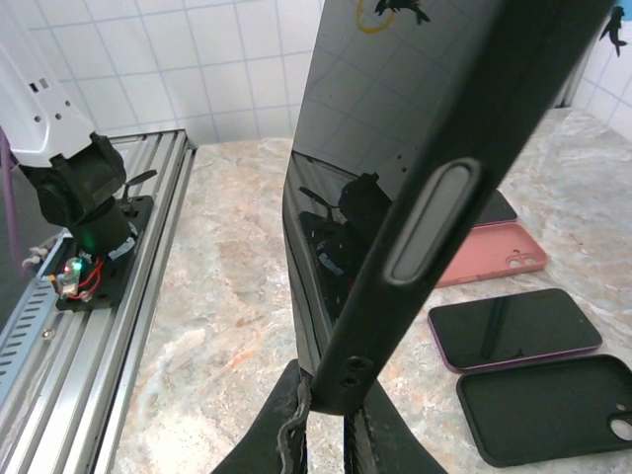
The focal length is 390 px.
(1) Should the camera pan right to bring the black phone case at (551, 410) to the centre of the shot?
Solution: yes
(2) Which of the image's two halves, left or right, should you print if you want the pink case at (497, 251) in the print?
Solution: right
